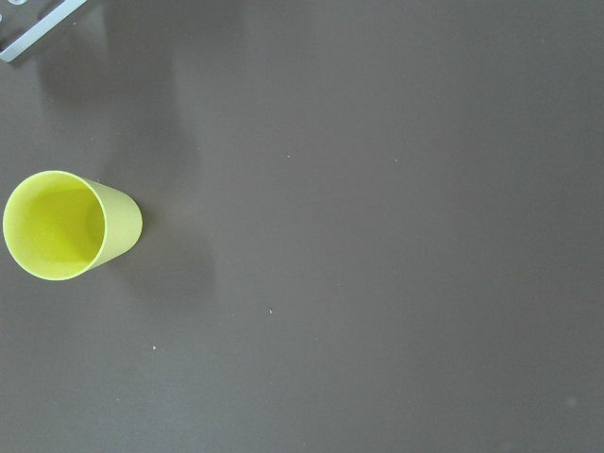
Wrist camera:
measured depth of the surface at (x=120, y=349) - 39cm
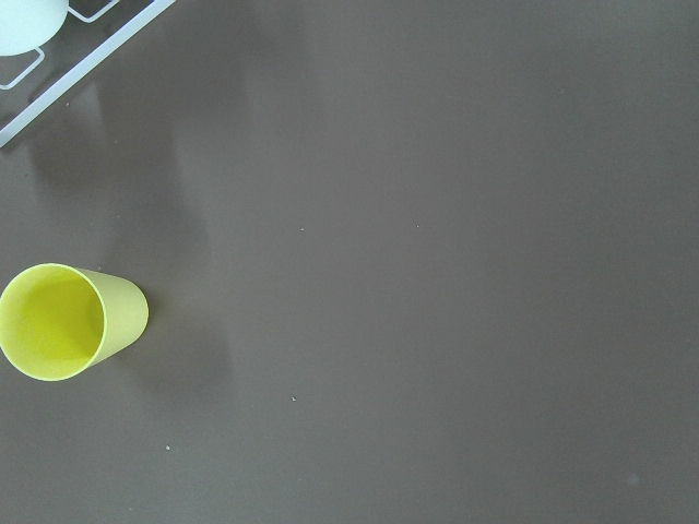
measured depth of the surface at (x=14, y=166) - 42cm
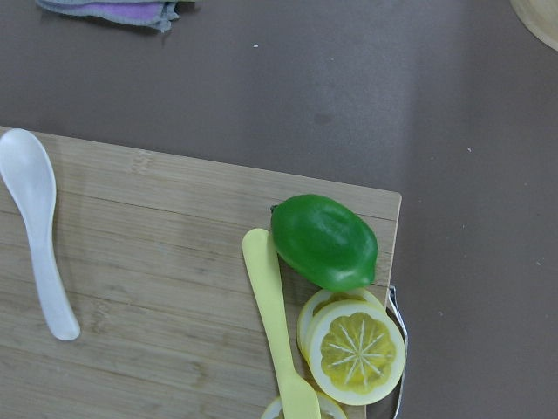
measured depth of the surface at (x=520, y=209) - 28cm
